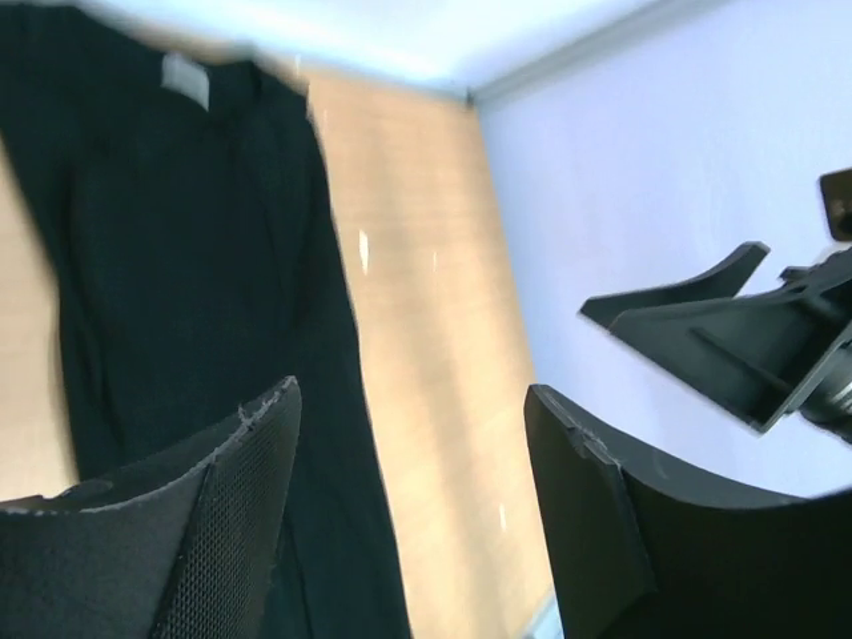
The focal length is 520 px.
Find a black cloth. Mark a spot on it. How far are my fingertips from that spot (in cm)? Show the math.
Where the fingertips would meet: at (415, 386), depth ≈ 14.9 cm
Black cloth: at (181, 213), depth ≈ 37.9 cm
Ahead = object depth − fingertip depth = 37.9 − 14.9 = 23.0 cm
Right of the fingertips ≈ -17.6 cm
Down from the fingertips ≈ -9.7 cm
Straight-line distance = √(ahead² + right² + down²) = √(23.0² + (-17.6)² + (-9.7)²) = 30.5 cm
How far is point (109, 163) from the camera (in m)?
0.344
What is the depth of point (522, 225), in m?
0.780
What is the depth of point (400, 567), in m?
0.509
